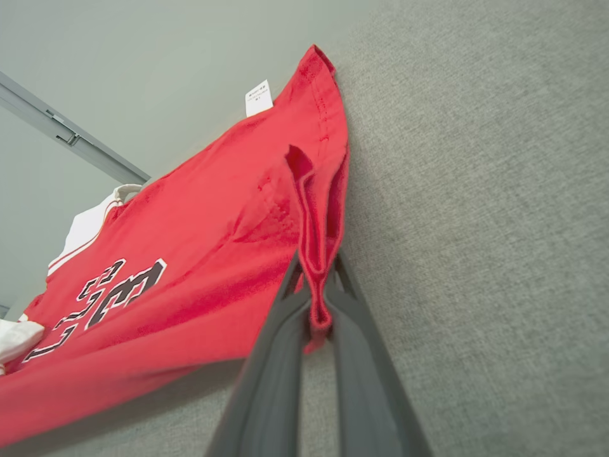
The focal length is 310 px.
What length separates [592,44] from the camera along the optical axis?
0.129 metres

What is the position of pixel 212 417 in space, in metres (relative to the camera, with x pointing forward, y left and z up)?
(0.139, 0.041, -0.085)

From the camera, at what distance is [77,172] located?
0.714 m

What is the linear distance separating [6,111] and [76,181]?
19.1 centimetres

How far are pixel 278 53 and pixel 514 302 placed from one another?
1.906ft

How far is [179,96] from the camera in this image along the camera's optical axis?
60.7 centimetres

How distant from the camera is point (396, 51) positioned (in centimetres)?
21.1

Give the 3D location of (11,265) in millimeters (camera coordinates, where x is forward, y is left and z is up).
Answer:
(943, 913, -116)

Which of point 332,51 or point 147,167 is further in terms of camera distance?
point 147,167

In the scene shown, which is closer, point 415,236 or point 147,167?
point 415,236

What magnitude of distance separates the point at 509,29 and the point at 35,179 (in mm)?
927

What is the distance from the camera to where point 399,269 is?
0.410 ft

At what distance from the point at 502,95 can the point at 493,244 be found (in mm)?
77

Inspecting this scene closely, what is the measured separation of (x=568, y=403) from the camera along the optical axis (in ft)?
0.267

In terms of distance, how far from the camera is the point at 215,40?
535 millimetres

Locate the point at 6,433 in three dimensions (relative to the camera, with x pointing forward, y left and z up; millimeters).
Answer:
(185, 187, -129)

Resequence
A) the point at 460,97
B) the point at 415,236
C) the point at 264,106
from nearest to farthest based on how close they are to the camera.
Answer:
the point at 415,236 → the point at 460,97 → the point at 264,106

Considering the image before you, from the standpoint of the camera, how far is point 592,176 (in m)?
0.103

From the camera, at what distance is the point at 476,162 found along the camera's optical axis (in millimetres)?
130

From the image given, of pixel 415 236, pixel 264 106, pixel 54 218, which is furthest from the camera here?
pixel 54 218

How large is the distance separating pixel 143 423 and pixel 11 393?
9.8cm

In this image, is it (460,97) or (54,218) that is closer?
(460,97)

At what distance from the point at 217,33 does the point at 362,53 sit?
1.317 ft
